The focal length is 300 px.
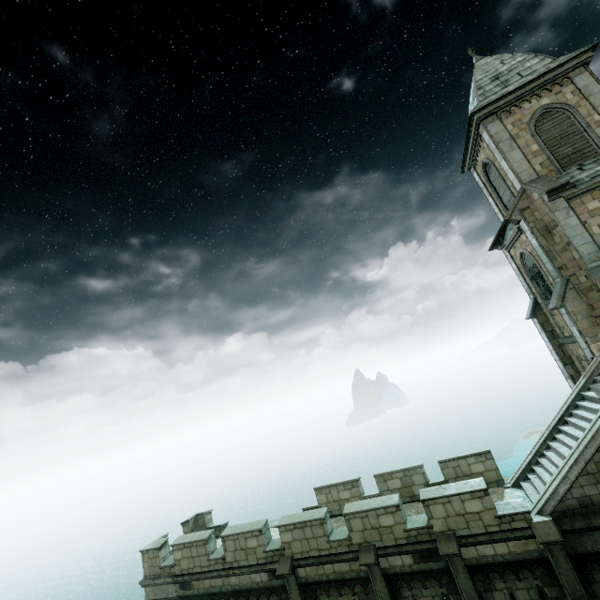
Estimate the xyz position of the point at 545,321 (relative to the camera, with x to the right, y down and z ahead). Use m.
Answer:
(14.07, 1.21, 17.22)

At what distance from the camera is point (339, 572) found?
1127cm

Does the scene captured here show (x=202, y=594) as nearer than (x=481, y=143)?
Yes

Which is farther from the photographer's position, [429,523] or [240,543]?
[240,543]

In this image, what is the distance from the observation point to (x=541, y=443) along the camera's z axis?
12000 millimetres

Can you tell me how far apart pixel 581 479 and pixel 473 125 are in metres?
17.3

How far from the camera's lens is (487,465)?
12.8m

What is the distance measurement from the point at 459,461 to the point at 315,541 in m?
6.98

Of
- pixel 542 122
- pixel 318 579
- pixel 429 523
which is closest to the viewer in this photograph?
pixel 429 523

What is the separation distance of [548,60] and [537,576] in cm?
2323

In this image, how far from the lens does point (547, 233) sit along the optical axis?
47.4 feet

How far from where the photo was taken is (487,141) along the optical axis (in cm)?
1669

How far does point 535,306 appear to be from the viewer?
17453 millimetres

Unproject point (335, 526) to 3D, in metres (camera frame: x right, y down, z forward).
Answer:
(1.61, 10.39, 13.77)

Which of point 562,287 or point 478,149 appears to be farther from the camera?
point 478,149

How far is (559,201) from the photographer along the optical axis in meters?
13.7

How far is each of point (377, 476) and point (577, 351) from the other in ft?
39.9

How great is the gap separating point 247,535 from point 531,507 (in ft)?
35.8

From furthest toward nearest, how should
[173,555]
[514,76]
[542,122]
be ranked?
1. [514,76]
2. [542,122]
3. [173,555]

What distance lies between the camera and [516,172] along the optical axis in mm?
15359

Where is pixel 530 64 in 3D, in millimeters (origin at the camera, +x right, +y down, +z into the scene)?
(12719, -13029, 16578)

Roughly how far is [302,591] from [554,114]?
24.7 meters

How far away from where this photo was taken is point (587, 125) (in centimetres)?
1445
